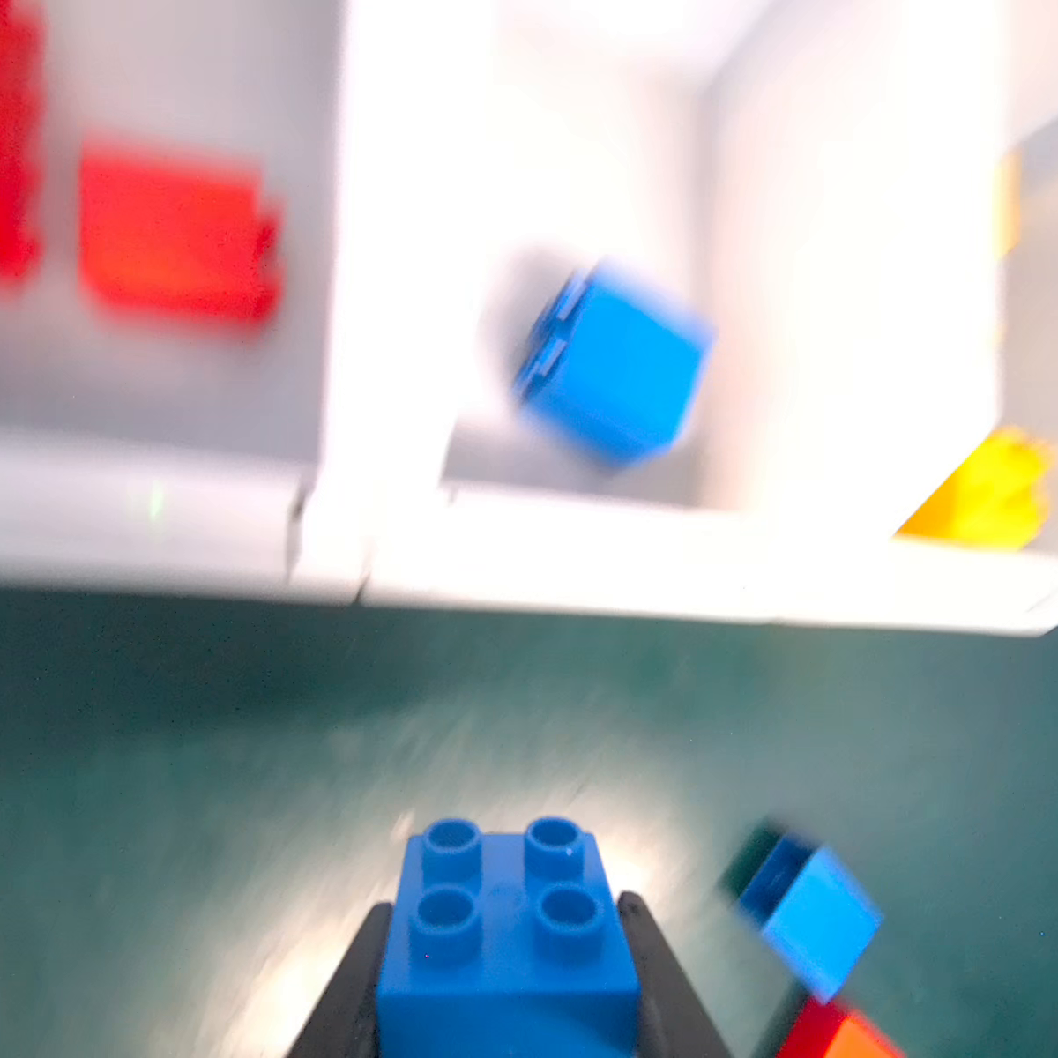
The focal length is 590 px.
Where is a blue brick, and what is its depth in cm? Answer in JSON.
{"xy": [510, 975], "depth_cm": 7.3}
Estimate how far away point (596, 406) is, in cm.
15.4
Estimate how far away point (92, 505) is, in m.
0.12
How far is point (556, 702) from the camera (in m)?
0.18
